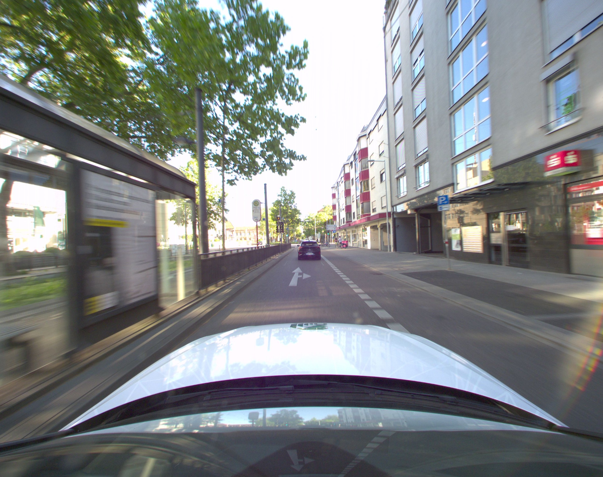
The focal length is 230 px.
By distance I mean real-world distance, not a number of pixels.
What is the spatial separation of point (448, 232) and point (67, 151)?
15.4 meters

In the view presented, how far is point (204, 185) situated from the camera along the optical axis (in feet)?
23.7

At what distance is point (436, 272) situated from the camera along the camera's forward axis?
29.8 ft

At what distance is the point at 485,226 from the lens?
10.7 metres

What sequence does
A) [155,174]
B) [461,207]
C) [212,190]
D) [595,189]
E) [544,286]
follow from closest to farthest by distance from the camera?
1. [155,174]
2. [544,286]
3. [595,189]
4. [461,207]
5. [212,190]

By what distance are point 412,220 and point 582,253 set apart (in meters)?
14.0

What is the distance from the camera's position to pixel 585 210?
7231 mm

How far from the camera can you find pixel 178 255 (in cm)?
450

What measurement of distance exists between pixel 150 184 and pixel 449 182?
564 inches

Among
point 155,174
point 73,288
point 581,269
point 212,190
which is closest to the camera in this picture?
point 73,288

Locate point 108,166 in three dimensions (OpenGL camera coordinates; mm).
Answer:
(-2610, 925, -2980)

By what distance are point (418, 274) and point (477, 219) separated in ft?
16.9

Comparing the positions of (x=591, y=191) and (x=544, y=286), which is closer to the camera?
(x=544, y=286)

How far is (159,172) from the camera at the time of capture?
13.1ft

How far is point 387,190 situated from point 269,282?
18337mm

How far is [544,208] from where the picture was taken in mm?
8037

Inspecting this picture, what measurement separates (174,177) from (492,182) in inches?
489

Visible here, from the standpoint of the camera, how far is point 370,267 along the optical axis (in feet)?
39.4

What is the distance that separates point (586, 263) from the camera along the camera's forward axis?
25.8 ft

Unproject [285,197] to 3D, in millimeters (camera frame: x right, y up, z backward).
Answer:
(-3134, 5913, -34457)

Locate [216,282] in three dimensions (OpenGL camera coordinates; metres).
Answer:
(-2.50, -1.26, -6.35)

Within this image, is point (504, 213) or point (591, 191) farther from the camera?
point (504, 213)

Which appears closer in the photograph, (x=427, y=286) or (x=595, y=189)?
(x=427, y=286)
